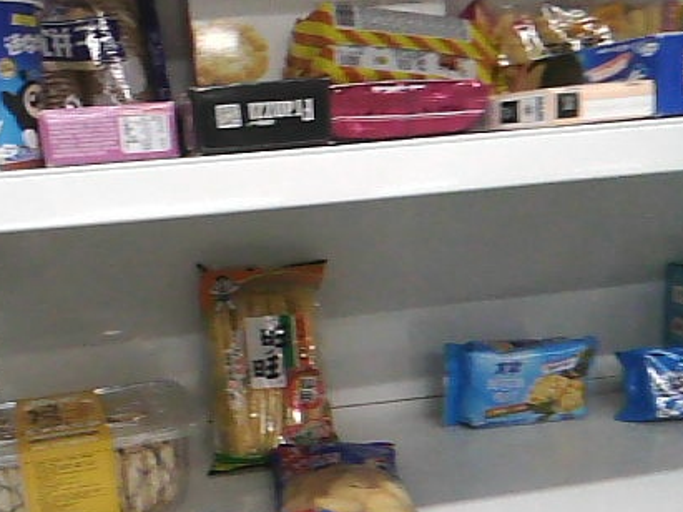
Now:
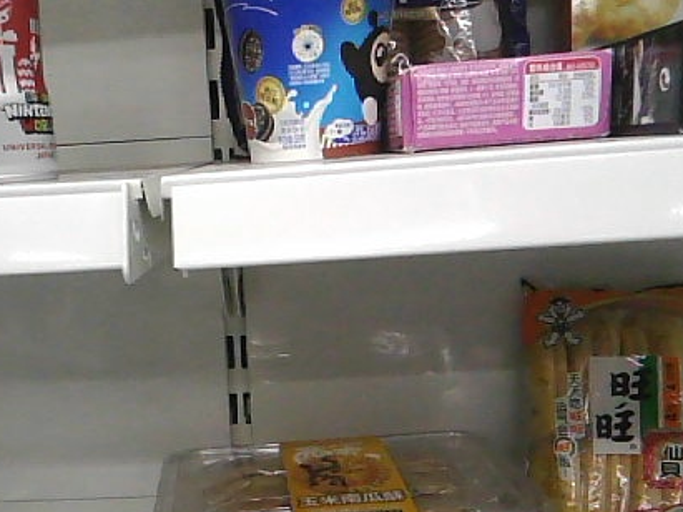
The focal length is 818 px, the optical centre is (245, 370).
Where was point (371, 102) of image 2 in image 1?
[31, 132]
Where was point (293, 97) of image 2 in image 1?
out of view
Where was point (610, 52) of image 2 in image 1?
[173, 101]
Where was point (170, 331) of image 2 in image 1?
out of view
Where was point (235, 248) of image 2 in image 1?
out of view
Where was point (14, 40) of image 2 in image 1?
out of view
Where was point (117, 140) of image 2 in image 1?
out of view
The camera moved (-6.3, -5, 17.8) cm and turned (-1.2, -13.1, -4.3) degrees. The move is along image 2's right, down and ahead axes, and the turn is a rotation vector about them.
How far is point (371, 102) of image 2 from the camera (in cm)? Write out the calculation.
Match in image 1: (31, 132)
Lens distortion: small
Corrected for the turn = (31, 132) rotated by (1.2, 13.1, 4.3) degrees = (240, 113)
Parallax in x = 240 - 371 = -131 px
Pixels from centre = 240 - 245 = -5 px
Depth = (focal length * move right - pixels from centre * move ahead) / parallax = (818 * (-6.3) - (-5) * 17.8) / (-131) = (-5153.4 - (-89)) / (-131) = -5064.4 / (-131) = 38.7 cm
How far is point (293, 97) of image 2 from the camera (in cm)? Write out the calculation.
Match in image 1: out of view, so can't triangulate
Estimated depth ~ 38.5 cm
